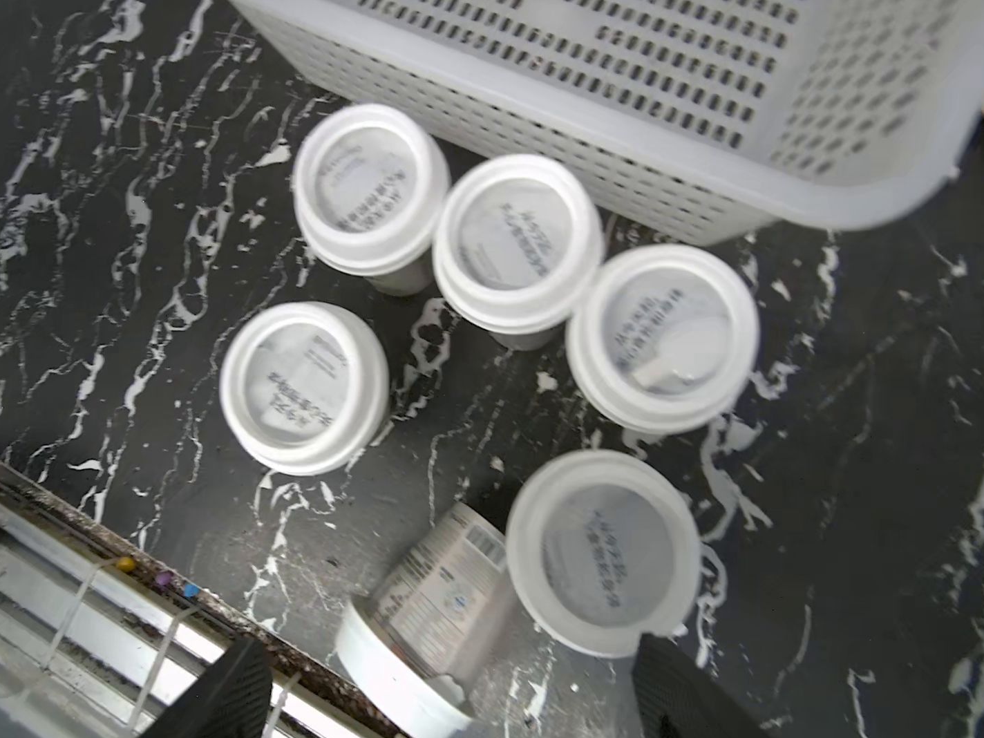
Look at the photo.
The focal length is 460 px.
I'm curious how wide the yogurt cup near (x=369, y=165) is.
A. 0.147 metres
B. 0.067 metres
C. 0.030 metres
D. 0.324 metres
B
